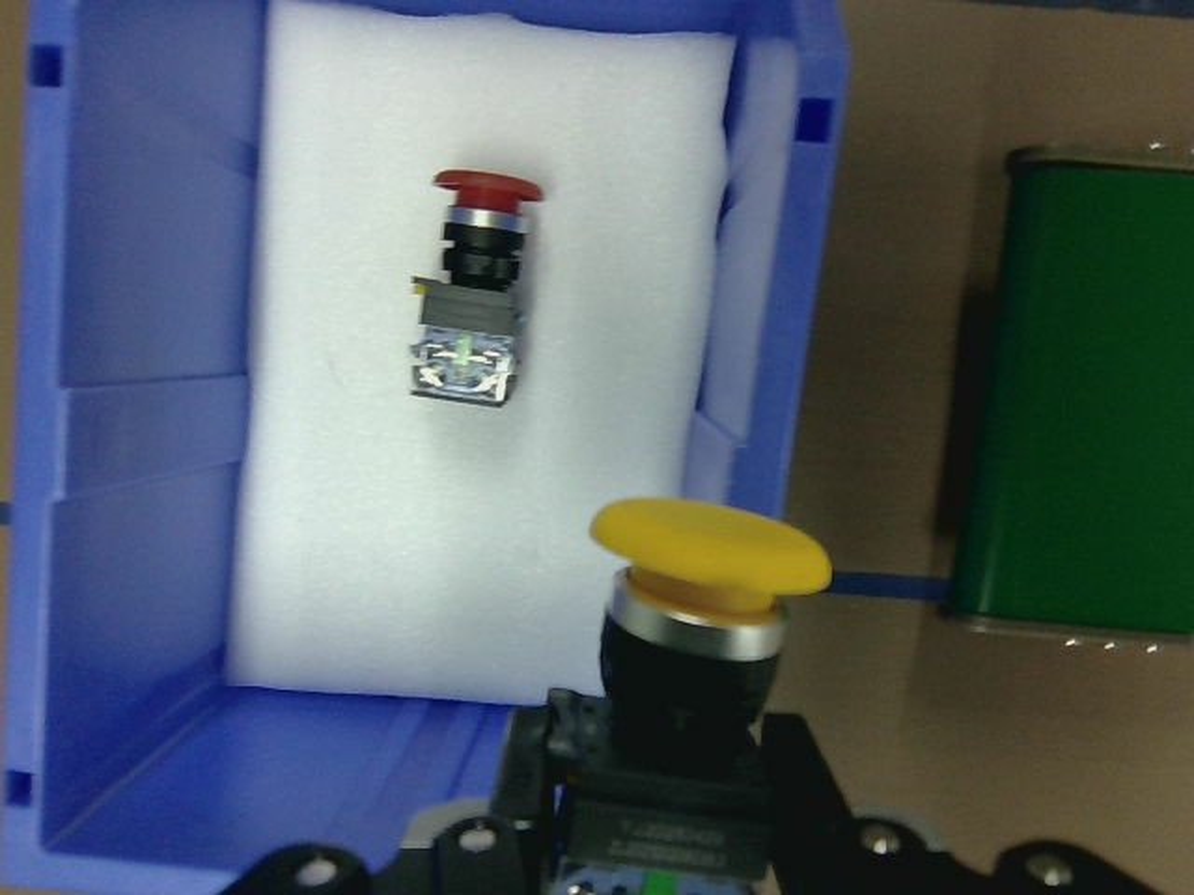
Query: If the yellow-capped button @ column 702, row 558 should be pushed toward the red-capped button @ column 487, row 191, do the fingers go on its right or left side in the camera image?
A. right
B. left
Result: A. right
Query: To move the yellow-capped button @ column 702, row 558 onto the spot of the red-capped button @ column 487, row 191 by the shortest path, which way does it go in the image, right or left?
A. right
B. left
Result: B. left
